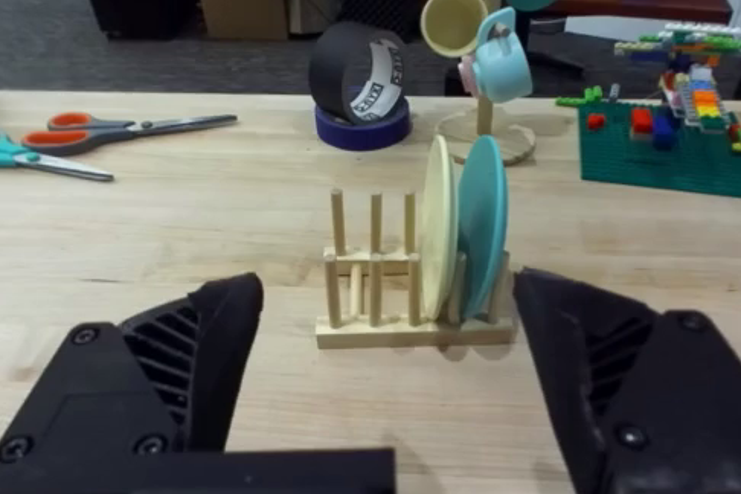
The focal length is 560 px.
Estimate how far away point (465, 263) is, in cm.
32.2
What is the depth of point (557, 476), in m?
0.29
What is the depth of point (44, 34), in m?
3.30
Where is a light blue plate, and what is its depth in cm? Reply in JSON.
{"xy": [485, 176], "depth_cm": 32.9}
